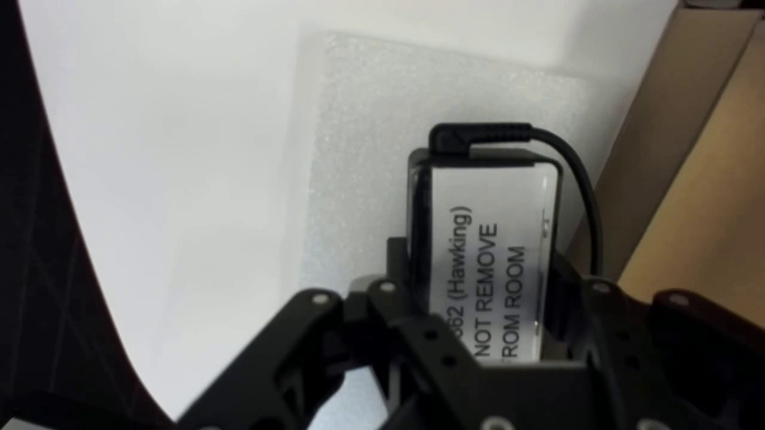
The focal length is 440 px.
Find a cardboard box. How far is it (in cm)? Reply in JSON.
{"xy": [657, 144], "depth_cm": 16.7}
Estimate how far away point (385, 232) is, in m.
0.202
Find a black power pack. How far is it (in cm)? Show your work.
Position in the image: (479, 233)
Edges: (407, 240), (554, 244)
Apparent size = √((554 − 407)² + (244 − 240)²) = 147 px
Actual size ≈ 4.9 cm
Distance from the camera = focal length × actual size / apparent size = 440 × 4.9 / 147 = 14.7 cm
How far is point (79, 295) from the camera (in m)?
1.103
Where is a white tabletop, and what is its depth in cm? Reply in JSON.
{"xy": [178, 178], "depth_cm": 19.0}
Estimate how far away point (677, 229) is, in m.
0.204
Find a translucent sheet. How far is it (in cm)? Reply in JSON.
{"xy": [358, 149], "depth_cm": 18.6}
